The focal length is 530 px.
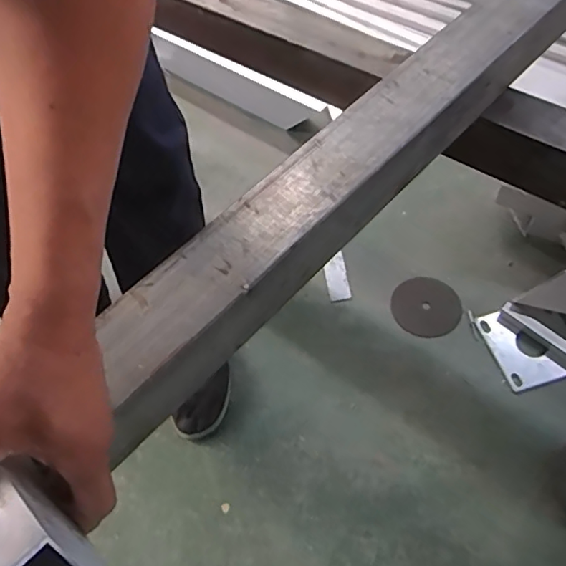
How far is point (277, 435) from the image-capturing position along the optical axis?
0.826 m

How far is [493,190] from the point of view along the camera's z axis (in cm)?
102.7

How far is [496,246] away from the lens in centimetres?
98.0

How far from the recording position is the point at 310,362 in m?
0.883

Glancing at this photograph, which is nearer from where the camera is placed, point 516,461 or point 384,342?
point 516,461

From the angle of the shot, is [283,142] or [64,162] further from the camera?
[283,142]

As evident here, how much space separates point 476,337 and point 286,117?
60.9 cm

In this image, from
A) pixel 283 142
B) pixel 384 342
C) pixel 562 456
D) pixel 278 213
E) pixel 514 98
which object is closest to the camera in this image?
pixel 278 213

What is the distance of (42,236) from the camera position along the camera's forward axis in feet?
0.948

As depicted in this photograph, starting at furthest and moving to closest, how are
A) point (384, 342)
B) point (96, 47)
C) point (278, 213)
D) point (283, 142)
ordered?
1. point (283, 142)
2. point (384, 342)
3. point (278, 213)
4. point (96, 47)

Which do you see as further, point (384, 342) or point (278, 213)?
point (384, 342)

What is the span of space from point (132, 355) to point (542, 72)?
1168 millimetres

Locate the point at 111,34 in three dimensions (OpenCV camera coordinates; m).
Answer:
(-0.089, -0.129, 0.277)

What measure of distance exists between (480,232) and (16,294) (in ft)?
2.874

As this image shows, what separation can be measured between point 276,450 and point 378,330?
26.4 centimetres

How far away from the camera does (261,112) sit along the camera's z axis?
1187mm

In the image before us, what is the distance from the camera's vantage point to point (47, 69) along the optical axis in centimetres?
26.6

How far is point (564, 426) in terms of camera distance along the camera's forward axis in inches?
31.12

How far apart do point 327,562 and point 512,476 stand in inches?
11.52

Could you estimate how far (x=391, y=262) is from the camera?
982 millimetres

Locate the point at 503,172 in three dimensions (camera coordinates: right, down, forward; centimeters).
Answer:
(27.7, -13.9, 67.3)

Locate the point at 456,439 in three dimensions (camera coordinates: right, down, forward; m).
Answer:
(0.262, 0.236, 0.807)

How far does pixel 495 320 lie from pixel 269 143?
58.9 centimetres
